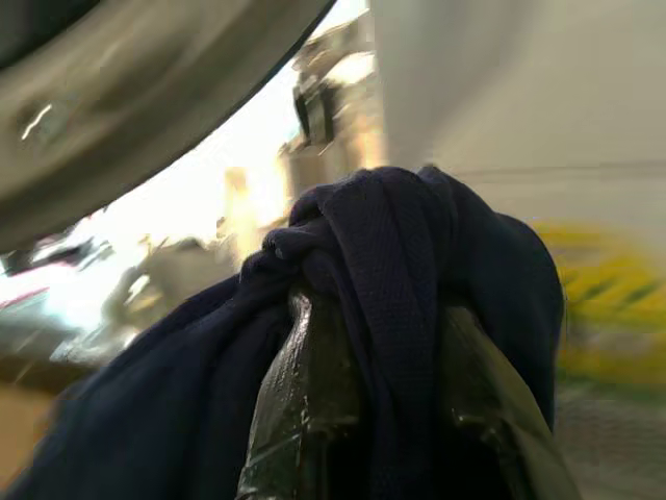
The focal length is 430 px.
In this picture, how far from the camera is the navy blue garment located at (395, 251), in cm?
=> Somewhere near 7 cm.
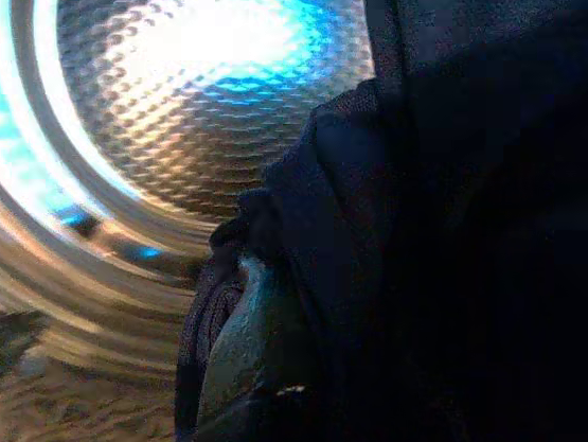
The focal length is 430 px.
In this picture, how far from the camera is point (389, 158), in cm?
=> Somewhere near 8 cm.
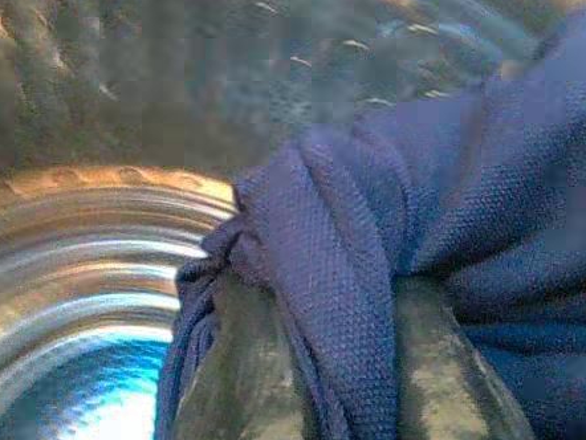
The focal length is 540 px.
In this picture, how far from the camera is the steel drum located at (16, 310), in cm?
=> Somewhere near 49 cm.
